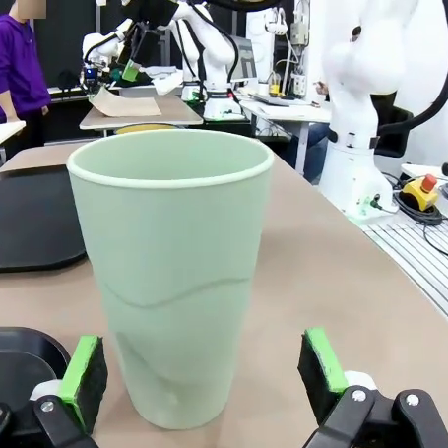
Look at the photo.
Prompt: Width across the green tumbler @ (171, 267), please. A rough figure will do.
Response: 7 cm

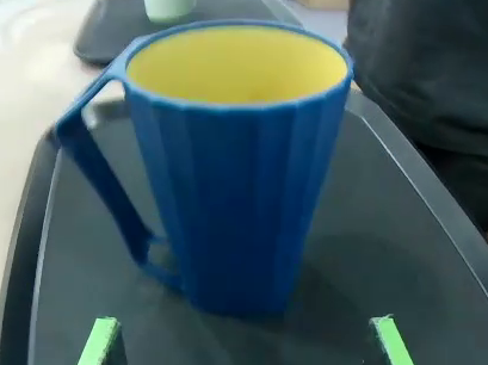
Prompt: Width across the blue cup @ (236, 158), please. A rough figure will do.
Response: 10 cm

